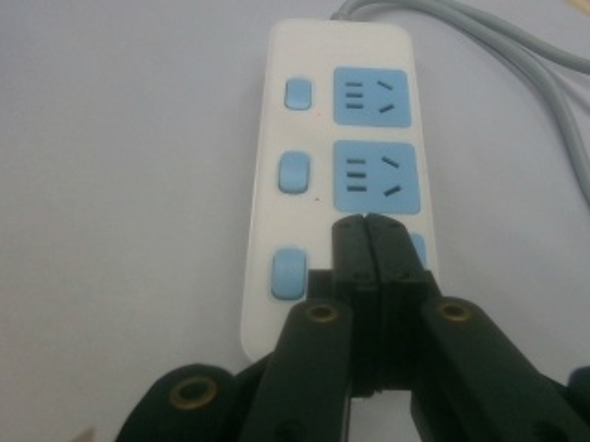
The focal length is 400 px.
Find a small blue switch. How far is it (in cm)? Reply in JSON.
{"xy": [288, 275], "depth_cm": 14.3}
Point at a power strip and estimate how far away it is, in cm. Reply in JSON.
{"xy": [342, 168], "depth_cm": 16.5}
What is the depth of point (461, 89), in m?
0.229
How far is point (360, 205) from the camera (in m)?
0.158
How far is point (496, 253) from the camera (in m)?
0.187
